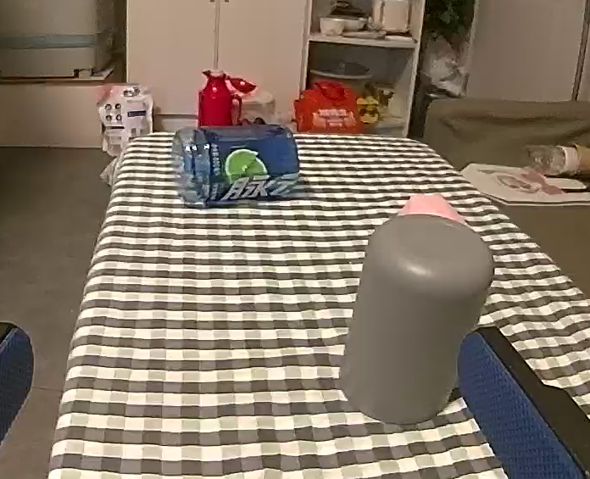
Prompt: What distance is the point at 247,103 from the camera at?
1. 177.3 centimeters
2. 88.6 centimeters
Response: 1. 177.3 centimeters

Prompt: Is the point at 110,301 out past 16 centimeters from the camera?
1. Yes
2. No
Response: 1. Yes

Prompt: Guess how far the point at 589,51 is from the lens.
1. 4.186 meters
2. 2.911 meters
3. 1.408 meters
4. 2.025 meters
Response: 3. 1.408 meters

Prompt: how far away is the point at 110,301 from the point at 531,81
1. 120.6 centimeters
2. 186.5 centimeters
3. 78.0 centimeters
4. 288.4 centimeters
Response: 2. 186.5 centimeters

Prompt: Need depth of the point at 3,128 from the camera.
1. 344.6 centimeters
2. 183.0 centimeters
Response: 2. 183.0 centimeters

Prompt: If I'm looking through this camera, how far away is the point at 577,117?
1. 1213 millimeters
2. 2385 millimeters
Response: 1. 1213 millimeters

